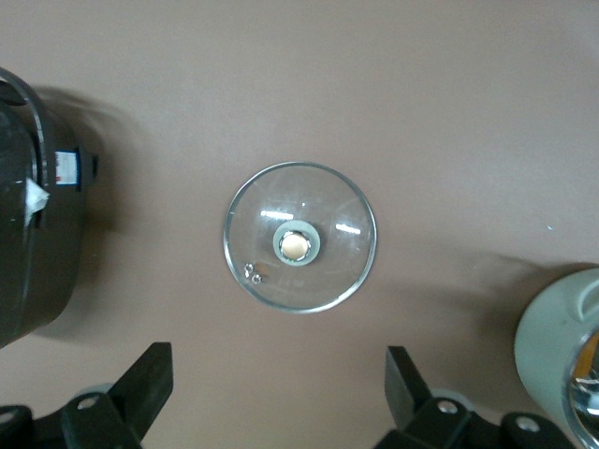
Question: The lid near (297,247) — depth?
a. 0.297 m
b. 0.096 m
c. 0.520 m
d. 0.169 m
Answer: c

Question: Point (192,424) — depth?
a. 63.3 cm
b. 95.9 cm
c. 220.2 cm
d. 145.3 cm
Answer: a

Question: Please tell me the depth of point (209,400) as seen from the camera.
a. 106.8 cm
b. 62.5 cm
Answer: b

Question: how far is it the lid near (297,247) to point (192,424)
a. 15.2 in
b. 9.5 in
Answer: a

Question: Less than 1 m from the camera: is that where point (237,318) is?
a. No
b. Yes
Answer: b

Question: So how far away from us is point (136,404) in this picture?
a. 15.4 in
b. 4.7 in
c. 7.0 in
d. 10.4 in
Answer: b

